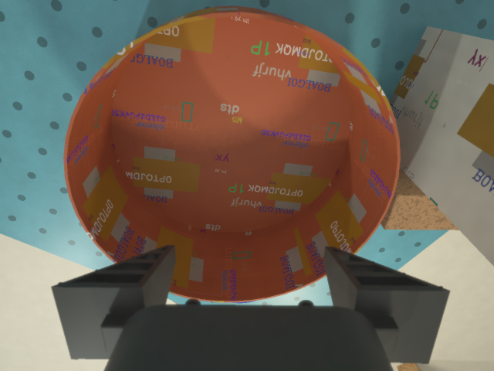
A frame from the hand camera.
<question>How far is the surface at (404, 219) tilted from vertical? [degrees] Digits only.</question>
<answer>90</answer>
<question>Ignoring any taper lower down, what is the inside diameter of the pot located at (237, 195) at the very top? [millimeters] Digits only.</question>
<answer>188</answer>
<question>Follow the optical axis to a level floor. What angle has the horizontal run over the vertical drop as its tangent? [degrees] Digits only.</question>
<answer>32</answer>
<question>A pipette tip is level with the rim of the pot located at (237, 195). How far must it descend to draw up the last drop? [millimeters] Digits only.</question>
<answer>76</answer>
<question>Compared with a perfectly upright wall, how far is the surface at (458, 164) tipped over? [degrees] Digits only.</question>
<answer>0</answer>
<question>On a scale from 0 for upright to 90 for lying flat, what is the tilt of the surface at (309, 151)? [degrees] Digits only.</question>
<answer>90</answer>
